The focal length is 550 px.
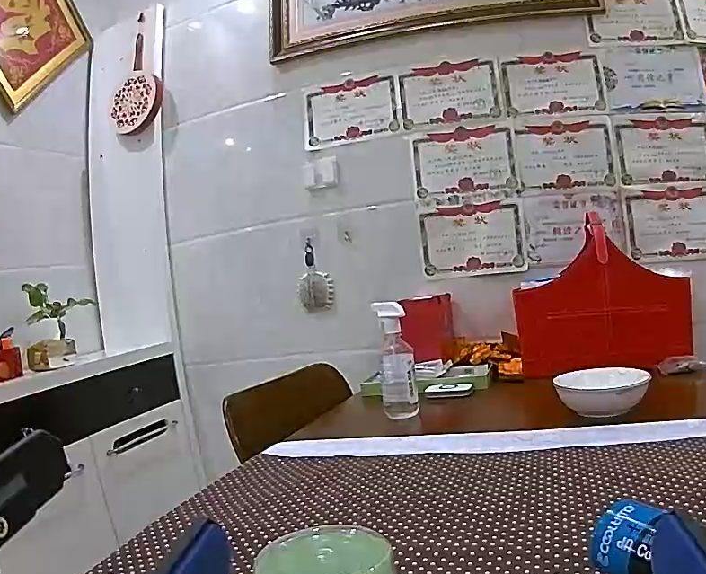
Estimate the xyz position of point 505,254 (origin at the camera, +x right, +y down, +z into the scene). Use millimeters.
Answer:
(402, -91, 1442)

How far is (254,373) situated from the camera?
1.71 meters

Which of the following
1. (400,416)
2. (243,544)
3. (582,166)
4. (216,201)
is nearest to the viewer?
(243,544)

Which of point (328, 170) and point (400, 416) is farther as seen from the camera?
point (328, 170)

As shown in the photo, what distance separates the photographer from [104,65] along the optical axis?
1.85 m

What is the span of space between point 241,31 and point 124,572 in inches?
65.32

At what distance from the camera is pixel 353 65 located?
156.8 centimetres

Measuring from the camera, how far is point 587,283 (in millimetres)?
1175

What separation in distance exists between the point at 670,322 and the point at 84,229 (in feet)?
6.18

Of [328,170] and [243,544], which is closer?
[243,544]

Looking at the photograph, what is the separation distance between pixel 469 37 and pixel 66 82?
1425 millimetres

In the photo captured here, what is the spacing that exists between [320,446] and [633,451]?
1.634ft

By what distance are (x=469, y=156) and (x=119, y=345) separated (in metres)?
1.33

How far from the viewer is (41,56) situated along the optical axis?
5.367 ft

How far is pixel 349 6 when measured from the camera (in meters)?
1.56

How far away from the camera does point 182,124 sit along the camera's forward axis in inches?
69.84

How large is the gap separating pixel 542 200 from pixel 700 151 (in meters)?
0.47

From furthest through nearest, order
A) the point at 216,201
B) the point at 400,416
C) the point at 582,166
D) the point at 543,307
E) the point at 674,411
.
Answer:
the point at 216,201 → the point at 582,166 → the point at 543,307 → the point at 400,416 → the point at 674,411

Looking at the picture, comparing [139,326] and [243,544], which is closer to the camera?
[243,544]

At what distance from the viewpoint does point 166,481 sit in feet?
5.30

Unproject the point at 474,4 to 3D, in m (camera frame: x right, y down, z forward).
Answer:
(0.315, -0.826, 1.431)

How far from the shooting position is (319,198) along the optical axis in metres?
1.62

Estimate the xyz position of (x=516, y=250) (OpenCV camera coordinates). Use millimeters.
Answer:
(429, -104, 1432)
